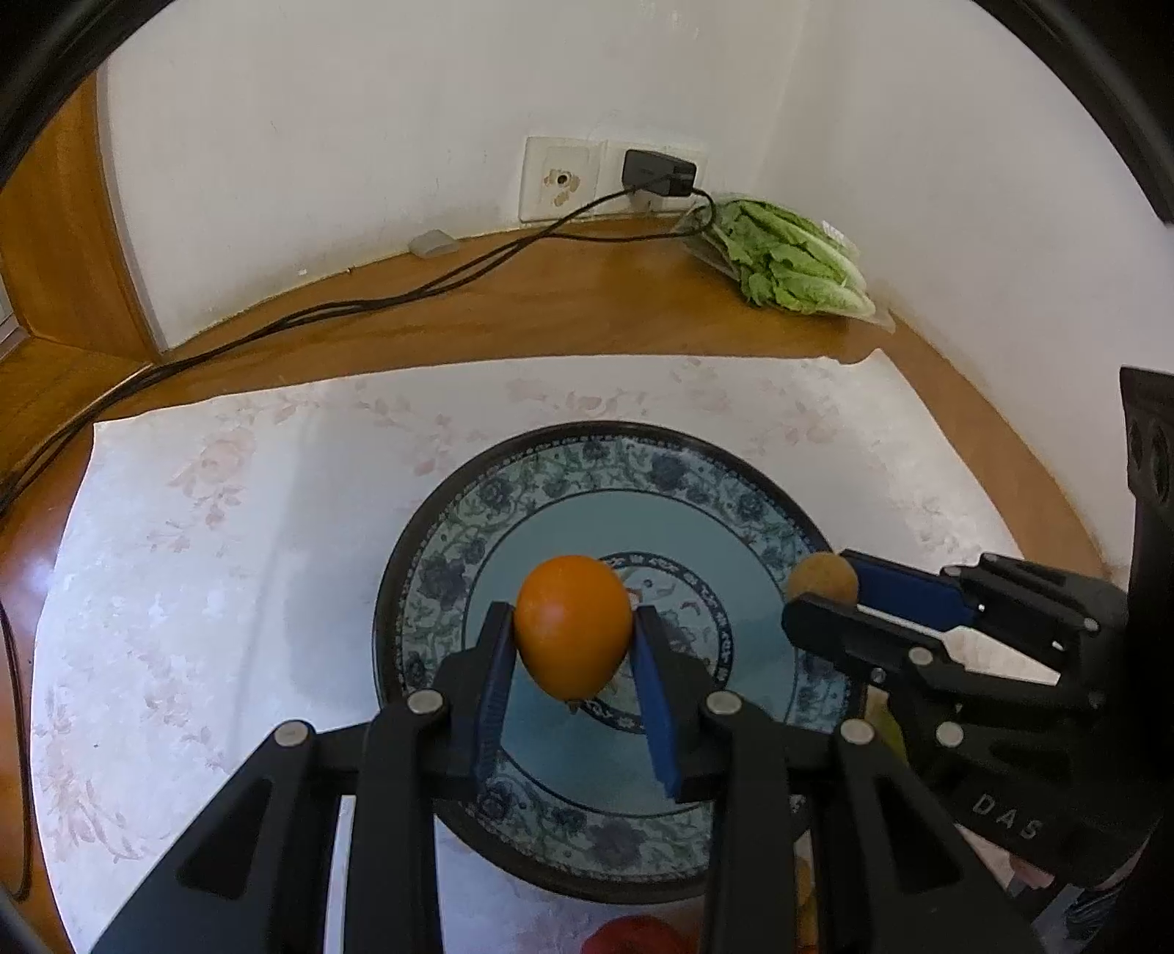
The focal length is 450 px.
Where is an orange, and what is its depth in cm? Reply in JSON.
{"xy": [572, 614], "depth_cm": 10.5}
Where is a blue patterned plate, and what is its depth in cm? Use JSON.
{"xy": [703, 541], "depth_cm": 17.7}
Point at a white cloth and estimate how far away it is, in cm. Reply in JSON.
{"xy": [230, 531], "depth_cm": 15.1}
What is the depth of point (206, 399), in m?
0.20
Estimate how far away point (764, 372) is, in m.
0.27
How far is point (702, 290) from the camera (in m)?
0.34
